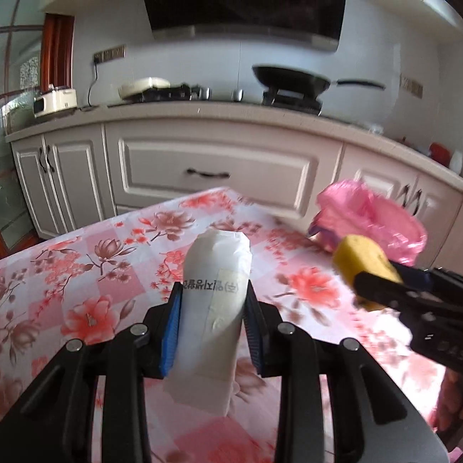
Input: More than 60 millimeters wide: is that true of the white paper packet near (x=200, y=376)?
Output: nope
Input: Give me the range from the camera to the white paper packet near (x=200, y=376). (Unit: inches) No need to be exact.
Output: 4 inches
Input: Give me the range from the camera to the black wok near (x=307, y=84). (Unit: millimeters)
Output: 569 millimeters
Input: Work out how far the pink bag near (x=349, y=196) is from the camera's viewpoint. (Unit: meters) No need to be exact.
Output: 0.44 meters
